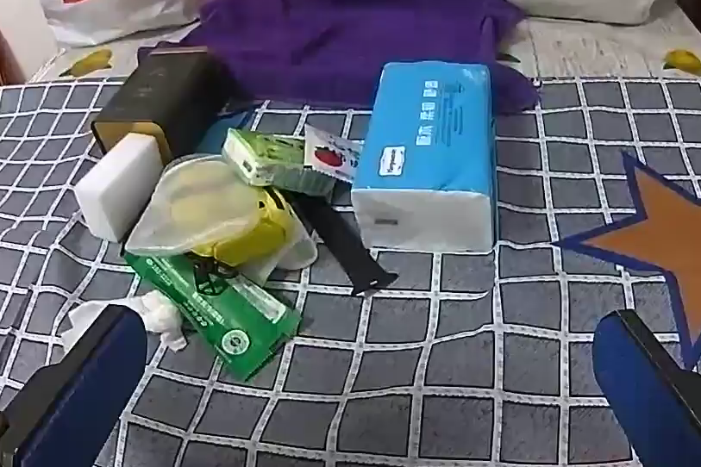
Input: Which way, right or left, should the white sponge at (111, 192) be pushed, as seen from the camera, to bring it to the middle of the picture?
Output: right
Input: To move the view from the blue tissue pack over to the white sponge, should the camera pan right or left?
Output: left
